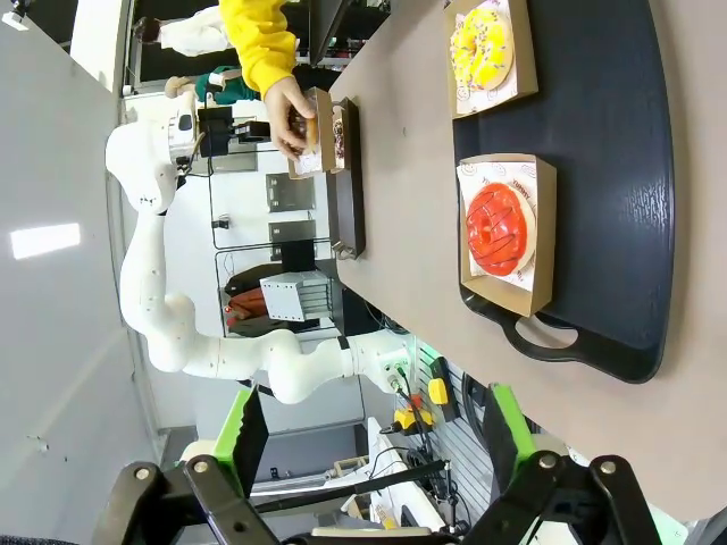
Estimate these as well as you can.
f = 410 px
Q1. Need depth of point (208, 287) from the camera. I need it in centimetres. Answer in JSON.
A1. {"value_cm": 415}

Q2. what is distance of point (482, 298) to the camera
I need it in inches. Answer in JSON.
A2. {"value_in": 18}

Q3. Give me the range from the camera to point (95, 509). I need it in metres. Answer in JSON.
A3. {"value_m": 2.17}

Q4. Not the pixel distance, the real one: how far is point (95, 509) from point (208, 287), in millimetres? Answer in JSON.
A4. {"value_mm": 2538}

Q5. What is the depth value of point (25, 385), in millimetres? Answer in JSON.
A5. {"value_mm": 1736}

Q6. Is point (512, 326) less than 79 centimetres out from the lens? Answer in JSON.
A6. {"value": true}

